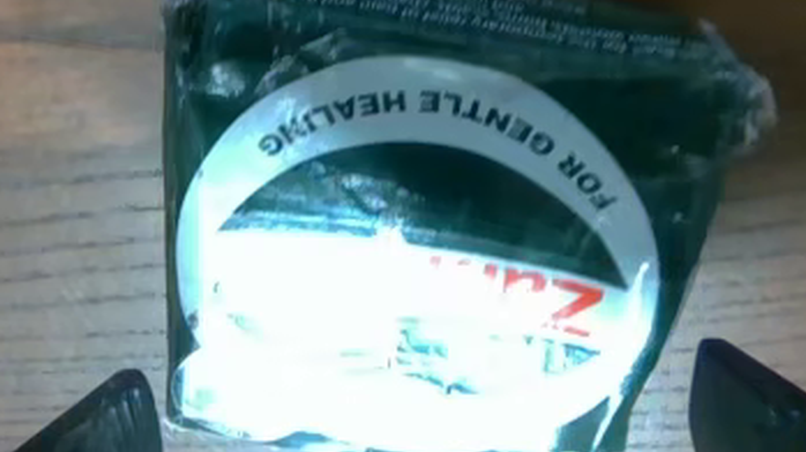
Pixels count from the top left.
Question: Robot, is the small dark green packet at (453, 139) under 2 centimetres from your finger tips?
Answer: No.

